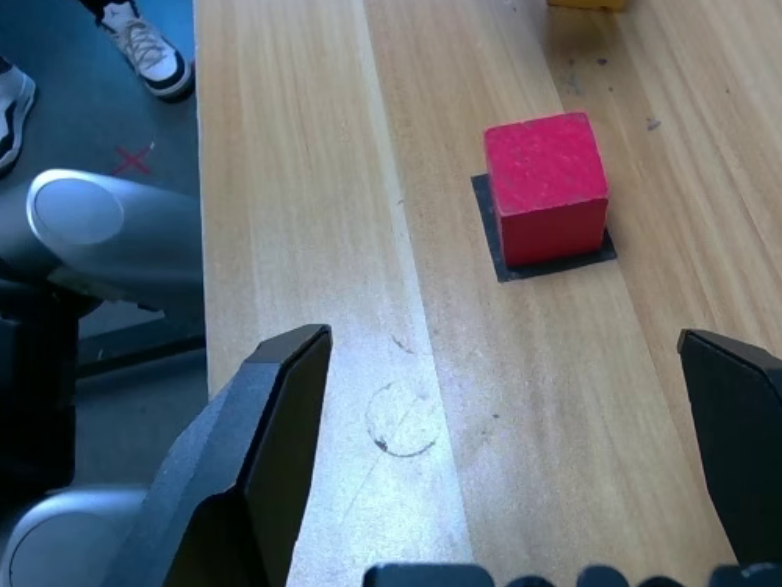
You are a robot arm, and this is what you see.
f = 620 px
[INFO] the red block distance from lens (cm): 22.2
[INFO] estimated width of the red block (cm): 3.9
